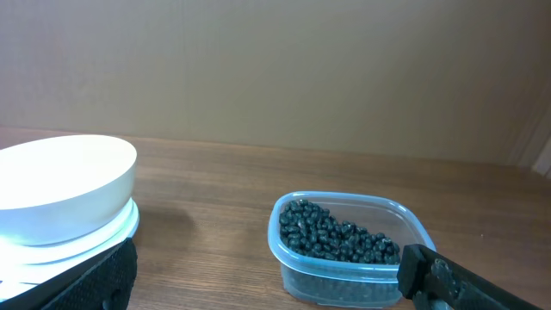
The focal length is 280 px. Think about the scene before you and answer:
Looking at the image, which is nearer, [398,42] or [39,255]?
[39,255]

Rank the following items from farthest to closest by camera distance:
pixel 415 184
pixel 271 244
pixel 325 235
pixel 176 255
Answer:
1. pixel 415 184
2. pixel 176 255
3. pixel 325 235
4. pixel 271 244

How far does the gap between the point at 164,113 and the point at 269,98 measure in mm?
239

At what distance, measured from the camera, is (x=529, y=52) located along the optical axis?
20.69 inches

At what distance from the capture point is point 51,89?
615mm

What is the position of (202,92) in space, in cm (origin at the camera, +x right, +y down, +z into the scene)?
(-14.9, -13.3, 59.7)

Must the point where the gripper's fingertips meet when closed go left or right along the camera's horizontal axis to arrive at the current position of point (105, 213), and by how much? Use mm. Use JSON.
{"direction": "left", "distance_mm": 180}

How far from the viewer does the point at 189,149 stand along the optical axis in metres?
0.601

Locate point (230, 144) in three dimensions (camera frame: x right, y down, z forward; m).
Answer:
(-0.096, -0.024, 0.638)

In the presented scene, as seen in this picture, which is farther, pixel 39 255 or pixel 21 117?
pixel 21 117

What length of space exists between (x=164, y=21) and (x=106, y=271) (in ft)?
1.869

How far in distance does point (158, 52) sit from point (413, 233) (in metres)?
0.552

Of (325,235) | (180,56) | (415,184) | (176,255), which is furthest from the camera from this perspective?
(180,56)

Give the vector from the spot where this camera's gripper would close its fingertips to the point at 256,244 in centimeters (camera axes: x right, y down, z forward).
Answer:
(-2.1, 8.0, 26.5)

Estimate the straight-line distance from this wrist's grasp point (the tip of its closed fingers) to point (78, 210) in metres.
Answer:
0.257

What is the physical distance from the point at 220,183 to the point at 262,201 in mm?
85

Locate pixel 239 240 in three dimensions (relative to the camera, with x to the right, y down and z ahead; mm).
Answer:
(-42, 112, 363)

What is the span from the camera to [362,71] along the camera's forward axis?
0.559 meters

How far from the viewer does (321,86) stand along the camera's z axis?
577 millimetres

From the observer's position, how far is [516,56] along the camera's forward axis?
53.0 cm

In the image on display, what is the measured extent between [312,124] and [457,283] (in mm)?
554

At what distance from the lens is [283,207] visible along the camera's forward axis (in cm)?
31.7

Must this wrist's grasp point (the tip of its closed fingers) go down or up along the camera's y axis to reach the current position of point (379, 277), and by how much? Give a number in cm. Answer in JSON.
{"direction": "down", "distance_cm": 7.1}

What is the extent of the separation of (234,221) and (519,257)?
383mm

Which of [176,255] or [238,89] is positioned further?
[238,89]

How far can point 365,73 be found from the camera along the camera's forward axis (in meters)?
0.561

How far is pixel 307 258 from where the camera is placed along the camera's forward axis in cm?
24.4
